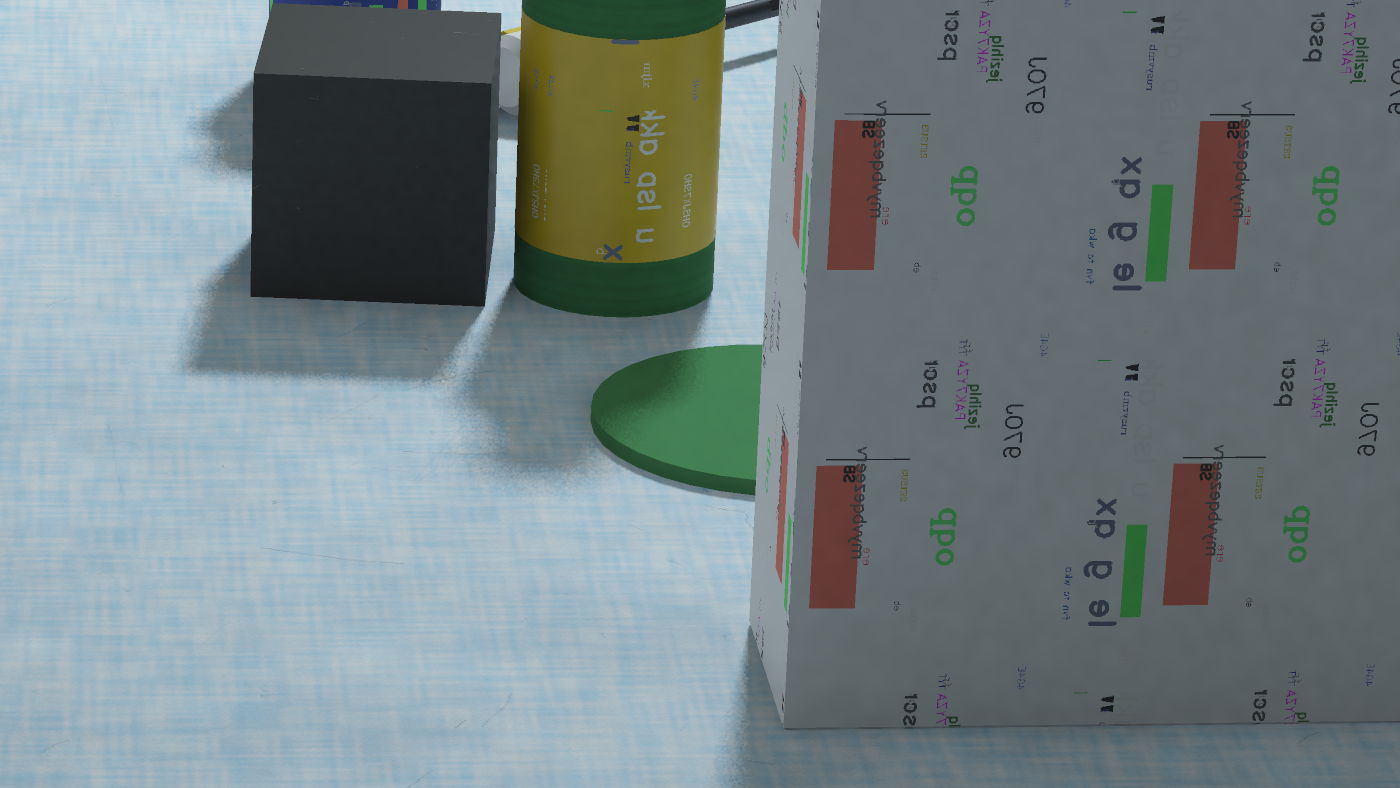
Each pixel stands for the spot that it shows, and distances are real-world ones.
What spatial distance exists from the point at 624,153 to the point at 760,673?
0.756ft

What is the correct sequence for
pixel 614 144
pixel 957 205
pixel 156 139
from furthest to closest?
pixel 156 139
pixel 614 144
pixel 957 205

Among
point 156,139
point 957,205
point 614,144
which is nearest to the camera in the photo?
point 957,205

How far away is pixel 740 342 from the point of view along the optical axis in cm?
143.4

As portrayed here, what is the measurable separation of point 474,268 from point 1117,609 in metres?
0.291

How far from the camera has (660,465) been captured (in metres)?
1.345

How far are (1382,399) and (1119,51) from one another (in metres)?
0.100

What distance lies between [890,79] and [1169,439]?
104 mm

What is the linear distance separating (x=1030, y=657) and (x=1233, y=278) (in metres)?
0.095

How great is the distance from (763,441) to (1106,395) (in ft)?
0.289

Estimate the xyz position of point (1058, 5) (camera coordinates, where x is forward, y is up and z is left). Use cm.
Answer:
(115.9, 8.1, -7.4)

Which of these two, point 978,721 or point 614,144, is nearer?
point 978,721

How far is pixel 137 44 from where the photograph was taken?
1.646 m

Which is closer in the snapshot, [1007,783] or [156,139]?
[1007,783]

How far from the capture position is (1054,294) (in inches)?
46.54

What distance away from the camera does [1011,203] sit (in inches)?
46.19

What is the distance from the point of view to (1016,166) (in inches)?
46.08

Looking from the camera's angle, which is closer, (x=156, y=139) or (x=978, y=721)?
(x=978, y=721)

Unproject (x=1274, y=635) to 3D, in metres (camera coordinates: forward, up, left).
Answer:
(1.217, -0.053, -0.125)

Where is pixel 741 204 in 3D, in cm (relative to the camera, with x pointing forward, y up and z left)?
(153.5, 5.2, -1.1)

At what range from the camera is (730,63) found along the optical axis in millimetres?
1653

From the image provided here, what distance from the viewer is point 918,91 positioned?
116.2 cm

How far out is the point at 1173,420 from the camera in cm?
119.6
